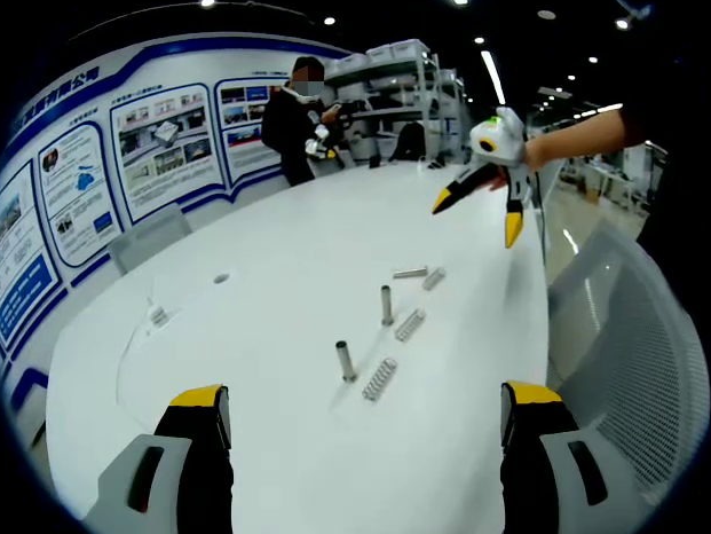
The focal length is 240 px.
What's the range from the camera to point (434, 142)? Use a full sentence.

The estimated depth of point (434, 142) from the camera is 2030 mm.

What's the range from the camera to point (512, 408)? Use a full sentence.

The estimated depth of point (512, 408) from the camera is 70 mm.

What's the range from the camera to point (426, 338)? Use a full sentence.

The estimated depth of point (426, 338) from the camera is 288 mm.

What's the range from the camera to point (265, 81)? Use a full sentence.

The estimated depth of point (265, 81) from the camera is 1902 mm.

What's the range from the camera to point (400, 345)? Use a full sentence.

The estimated depth of point (400, 345) from the camera is 285 mm.

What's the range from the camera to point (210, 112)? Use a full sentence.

The estimated depth of point (210, 112) from the camera is 1595 mm.

